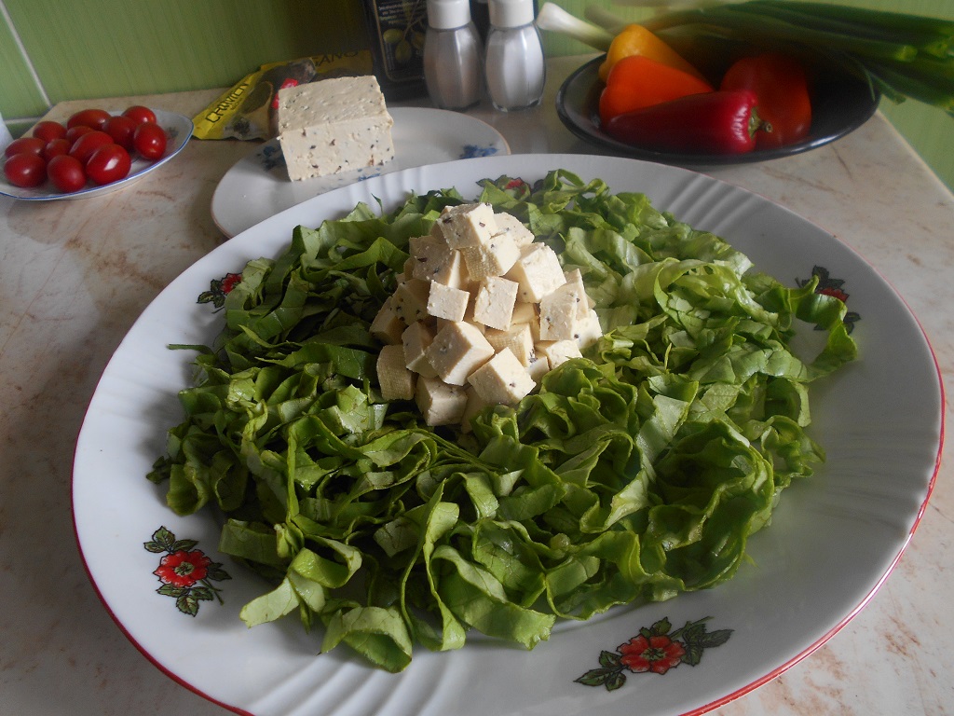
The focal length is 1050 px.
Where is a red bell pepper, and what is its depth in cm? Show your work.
Position in the image: (693, 124)
Endpoints: (606, 130), (770, 128)
Size in the image = √((770 - 606)² + (130 - 128)²) = 164 px
Real size ≈ 9.9 cm
Distance from the camera = focal length · real size / size in the image = 1050 · 9.9 / 164 = 63.4 cm
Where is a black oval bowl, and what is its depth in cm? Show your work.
Position in the image: (828, 114)
Endpoints: (562, 119), (877, 108)
Size in the image = √((877 - 562)² + (119 - 108)²) = 315 px
Real size ≈ 19.6 cm
Distance from the camera = focal length · real size / size in the image = 1050 · 19.6 / 315 = 65.3 cm
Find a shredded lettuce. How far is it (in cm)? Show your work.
Position in the image: (525, 472)
Endpoints: (149, 476), (855, 352)
Size in the image = √((855 - 149)² + (476 - 352)²) = 717 px
Real size ≈ 31.0 cm
Distance from the camera = focal length · real size / size in the image = 1050 · 31.0 / 717 = 45.4 cm
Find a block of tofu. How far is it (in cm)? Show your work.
Position in the image: (333, 126)
Endpoints: (278, 133), (391, 118)
Size in the image = √((391 - 278)² + (133 - 118)²) = 114 px
Real size ≈ 7.1 cm
Distance from the camera = focal length · real size / size in the image = 1050 · 7.1 / 114 = 65.4 cm
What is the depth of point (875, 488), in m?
0.426
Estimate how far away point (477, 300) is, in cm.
47.4
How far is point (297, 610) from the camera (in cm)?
42.3
